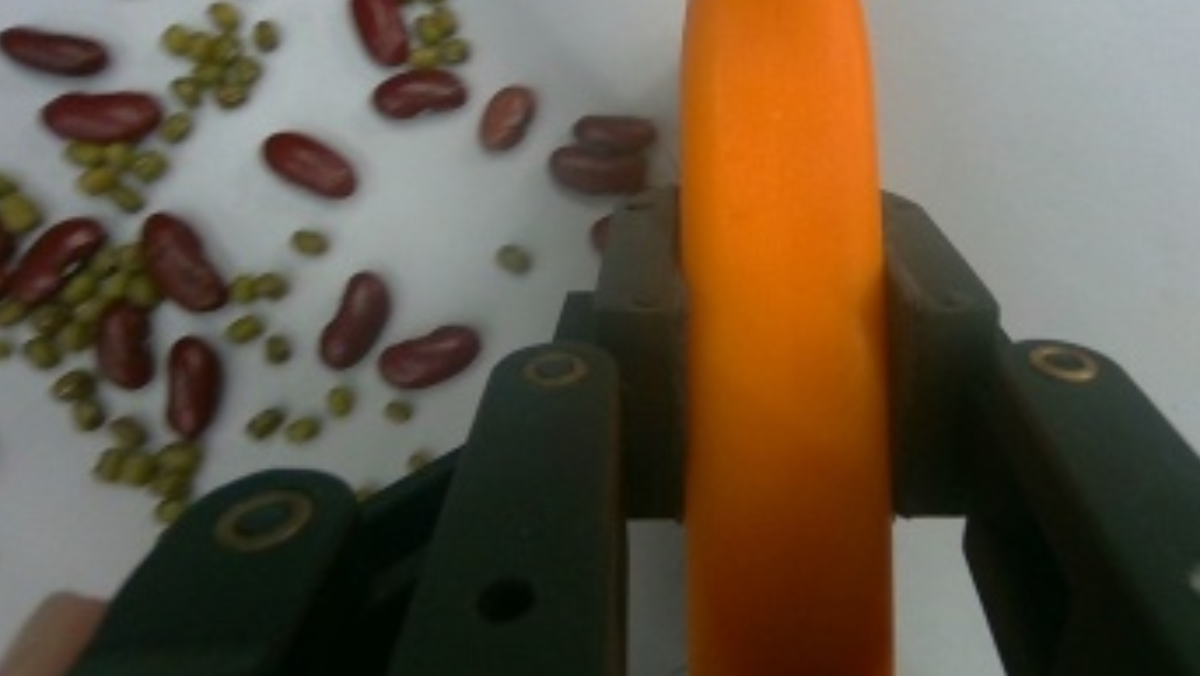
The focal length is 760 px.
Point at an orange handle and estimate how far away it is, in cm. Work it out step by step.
Pixel: (781, 187)
Opposite edges: (683, 260), (879, 258)
Span in pixels = sqrt((879 - 683)**2 + (260 - 258)**2) = 196 px
True span ~ 2.1 cm
Depth = focal length * true span / span in pixels = 760 * 2.1 / 196 = 8.1 cm
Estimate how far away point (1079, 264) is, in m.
0.17
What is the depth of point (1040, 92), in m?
0.17
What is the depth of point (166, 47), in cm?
12.8
